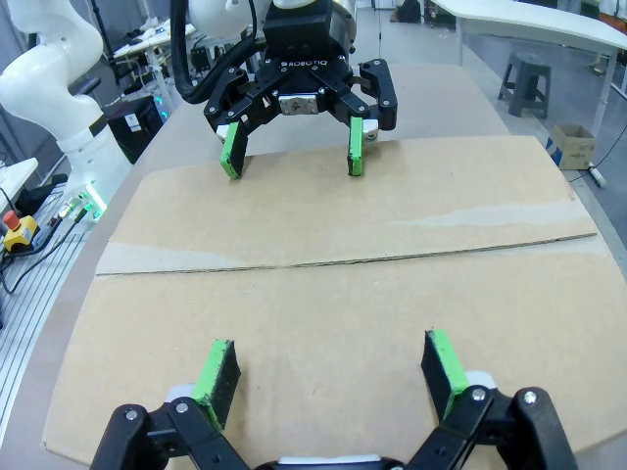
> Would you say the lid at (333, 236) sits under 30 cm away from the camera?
yes
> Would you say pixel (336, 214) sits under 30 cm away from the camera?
yes
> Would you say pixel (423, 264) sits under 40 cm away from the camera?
yes
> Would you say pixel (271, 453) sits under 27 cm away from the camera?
yes
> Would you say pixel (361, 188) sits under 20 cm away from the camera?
no
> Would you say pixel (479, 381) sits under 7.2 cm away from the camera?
no
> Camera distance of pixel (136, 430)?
about 8.6 cm
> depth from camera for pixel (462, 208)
about 21.4 cm
